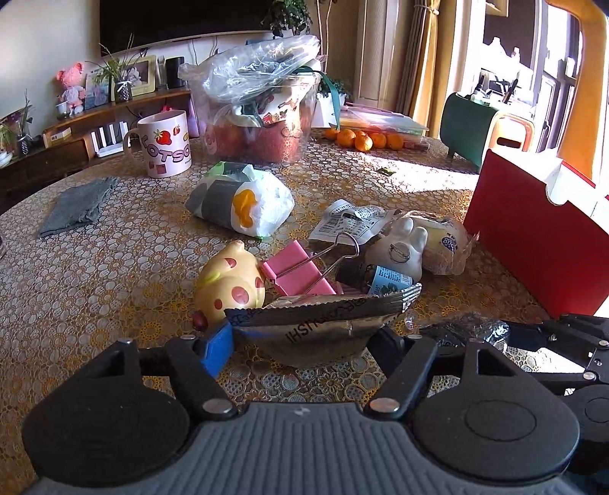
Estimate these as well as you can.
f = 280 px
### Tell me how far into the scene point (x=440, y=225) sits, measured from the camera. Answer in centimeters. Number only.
23.8

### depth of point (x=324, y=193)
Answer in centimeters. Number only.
36.9

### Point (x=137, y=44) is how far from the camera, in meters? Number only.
1.199

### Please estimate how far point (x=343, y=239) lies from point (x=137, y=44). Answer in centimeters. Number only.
193.3

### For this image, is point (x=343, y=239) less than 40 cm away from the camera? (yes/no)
yes

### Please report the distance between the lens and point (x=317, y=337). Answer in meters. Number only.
0.127

